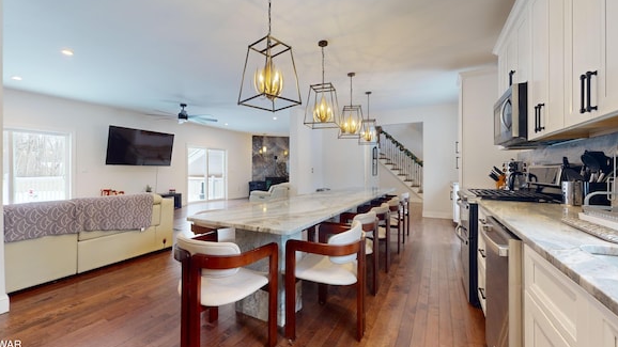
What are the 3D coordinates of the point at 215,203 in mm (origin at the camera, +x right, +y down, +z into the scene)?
(-3143, 994, 8948)

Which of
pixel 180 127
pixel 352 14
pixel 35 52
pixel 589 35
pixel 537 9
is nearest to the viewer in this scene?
pixel 589 35

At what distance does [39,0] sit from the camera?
225 centimetres

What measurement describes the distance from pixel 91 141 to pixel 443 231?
25.0ft

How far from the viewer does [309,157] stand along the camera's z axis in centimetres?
691

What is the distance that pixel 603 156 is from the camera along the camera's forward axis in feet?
5.63

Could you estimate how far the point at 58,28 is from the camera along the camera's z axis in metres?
2.70

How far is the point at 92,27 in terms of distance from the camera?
270cm

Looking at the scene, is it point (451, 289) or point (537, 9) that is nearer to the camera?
point (537, 9)

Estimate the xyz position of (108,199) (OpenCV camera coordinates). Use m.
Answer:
(-2.27, 0.29, 2.97)

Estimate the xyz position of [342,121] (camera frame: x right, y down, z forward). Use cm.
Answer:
(50, -79, 412)

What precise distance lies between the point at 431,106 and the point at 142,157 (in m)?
7.16

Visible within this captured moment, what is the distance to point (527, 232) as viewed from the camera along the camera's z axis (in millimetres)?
1185

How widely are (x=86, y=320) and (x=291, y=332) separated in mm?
1573

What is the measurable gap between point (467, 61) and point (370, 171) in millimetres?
4034

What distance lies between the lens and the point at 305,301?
7.80ft

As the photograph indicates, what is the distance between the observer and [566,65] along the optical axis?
1531 mm

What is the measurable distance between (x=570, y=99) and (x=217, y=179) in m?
9.53

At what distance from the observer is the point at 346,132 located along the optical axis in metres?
4.29

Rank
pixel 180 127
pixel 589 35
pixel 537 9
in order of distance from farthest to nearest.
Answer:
pixel 180 127 → pixel 537 9 → pixel 589 35

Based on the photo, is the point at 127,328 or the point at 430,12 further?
the point at 430,12

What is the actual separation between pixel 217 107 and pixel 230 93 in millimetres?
1320
